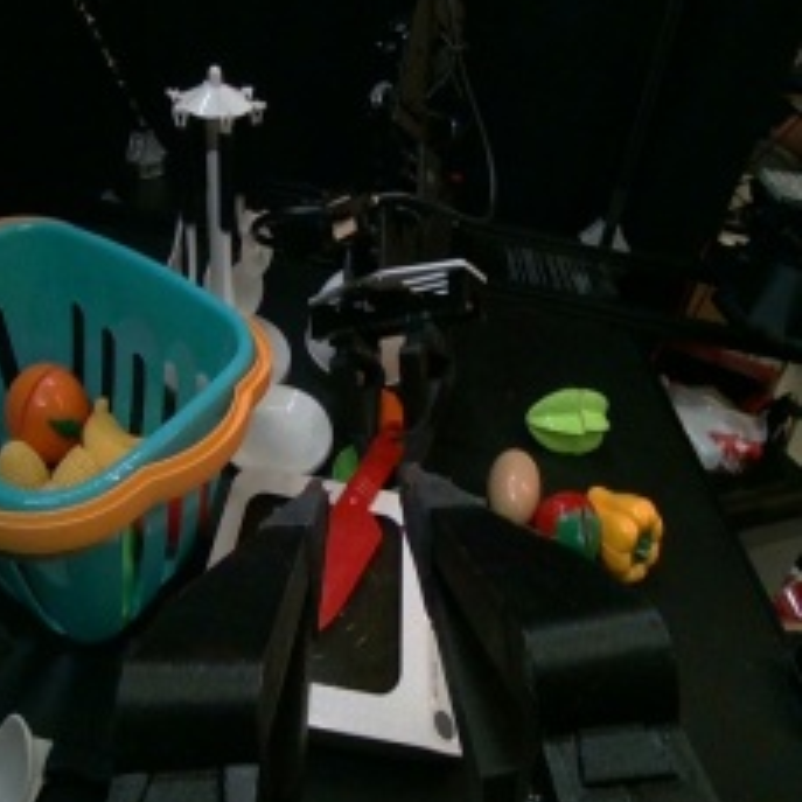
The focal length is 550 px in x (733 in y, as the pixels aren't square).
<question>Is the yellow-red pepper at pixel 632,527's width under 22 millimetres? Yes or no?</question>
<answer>no</answer>
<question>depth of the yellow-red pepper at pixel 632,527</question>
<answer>approximately 443 millimetres</answer>
